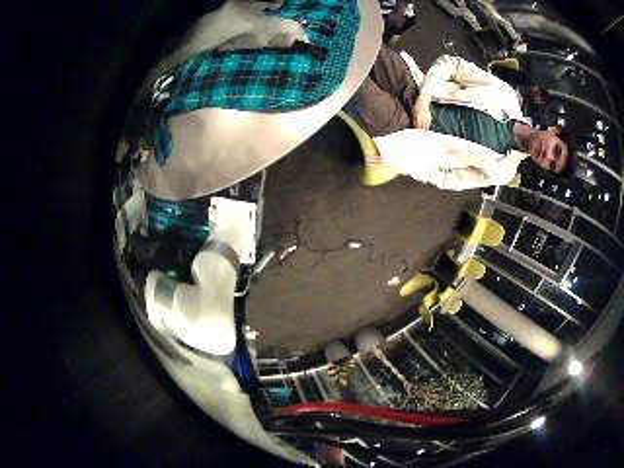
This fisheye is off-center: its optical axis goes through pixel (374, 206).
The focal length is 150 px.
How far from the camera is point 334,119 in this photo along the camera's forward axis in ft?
3.045

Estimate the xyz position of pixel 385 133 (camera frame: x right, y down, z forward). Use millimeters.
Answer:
(44, -302, 569)

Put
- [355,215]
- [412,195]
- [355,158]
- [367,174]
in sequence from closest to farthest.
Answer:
1. [367,174]
2. [355,158]
3. [355,215]
4. [412,195]

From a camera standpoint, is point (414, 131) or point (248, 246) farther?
point (414, 131)

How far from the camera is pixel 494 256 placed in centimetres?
288.1

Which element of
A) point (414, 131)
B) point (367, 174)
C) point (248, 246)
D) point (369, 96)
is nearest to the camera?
point (248, 246)

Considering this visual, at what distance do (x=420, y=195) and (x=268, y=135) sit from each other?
1592 mm

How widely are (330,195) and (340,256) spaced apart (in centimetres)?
62.5

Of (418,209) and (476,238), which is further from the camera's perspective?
(476,238)

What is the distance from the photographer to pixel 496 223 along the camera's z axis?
2.058 meters

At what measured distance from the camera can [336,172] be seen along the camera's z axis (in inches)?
42.47

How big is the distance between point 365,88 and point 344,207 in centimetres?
92.3

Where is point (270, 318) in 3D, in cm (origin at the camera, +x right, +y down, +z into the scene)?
(-122.2, 131.8, 118.6)

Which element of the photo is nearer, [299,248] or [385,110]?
[385,110]

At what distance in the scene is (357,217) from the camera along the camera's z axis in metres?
1.319

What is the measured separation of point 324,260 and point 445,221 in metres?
1.822

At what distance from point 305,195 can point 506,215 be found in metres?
4.290

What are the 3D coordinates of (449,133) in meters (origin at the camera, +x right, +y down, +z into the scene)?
(0.316, -0.307, 0.537)

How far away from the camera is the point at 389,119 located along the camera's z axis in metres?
0.517

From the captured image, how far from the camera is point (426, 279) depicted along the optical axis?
7.145 feet

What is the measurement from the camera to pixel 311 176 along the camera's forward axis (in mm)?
994

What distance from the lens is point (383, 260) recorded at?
5.617 feet

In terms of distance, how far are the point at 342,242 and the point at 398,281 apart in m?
1.276
